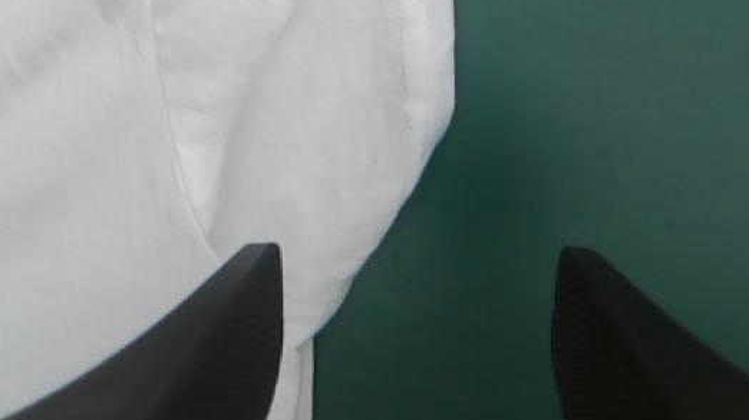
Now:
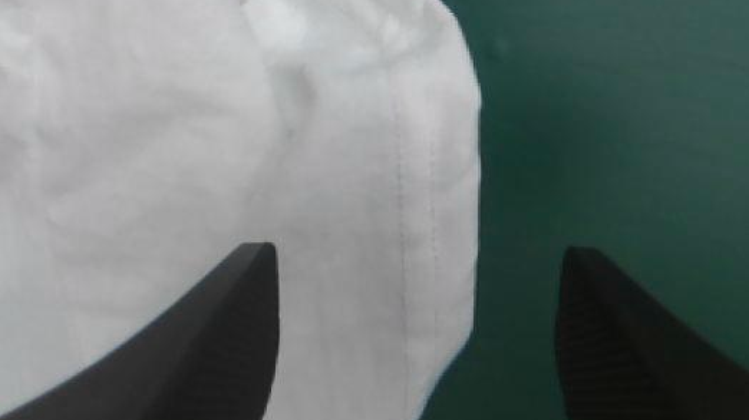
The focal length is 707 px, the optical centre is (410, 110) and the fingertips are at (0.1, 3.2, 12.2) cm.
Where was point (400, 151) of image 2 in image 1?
out of view
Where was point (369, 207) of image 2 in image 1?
out of view
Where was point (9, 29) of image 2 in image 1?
out of view
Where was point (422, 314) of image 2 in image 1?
[417, 79]
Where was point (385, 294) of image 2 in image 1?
[390, 64]
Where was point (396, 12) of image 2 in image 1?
out of view
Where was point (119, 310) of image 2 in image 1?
[203, 106]
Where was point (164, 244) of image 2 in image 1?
[236, 47]
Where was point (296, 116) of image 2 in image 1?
out of view
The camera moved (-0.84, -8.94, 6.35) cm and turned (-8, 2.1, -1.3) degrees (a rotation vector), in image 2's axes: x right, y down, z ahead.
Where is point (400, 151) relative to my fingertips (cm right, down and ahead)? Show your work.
Same point in image 1: out of view, so can't triangulate
Depth by eye ≈ 15.1 cm
Right of the camera = (x − centre x) × depth / focal length = (400 − 410) × 15.1 / 707 = -0.2 cm
Down from the camera = (y − centre y) × depth / focal length = (151 − 110) × 15.1 / 707 = 0.9 cm
Offset = (right, down, depth) − fingertips = (-0.2, 0.9, 15.1) − (0.1, 3.2, 12.2) = (-0.3, -2.3, 2.9) cm
Between the fingers? no
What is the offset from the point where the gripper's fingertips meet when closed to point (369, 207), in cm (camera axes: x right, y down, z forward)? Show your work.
Same point in image 1: out of view, so can't triangulate
Depth by eye ≈ 15.6 cm
Right of the camera = (x − centre x) × depth / focal length = (369 − 410) × 15.6 / 707 = -0.9 cm
Down from the camera = (y − centre y) × depth / focal length = (207 − 110) × 15.6 / 707 = 2.1 cm
Offset = (right, down, depth) − fingertips = (-0.9, 2.1, 15.6) − (0.1, 3.2, 12.2) = (-1.0, -1.1, 3.4) cm
Between the fingers? no
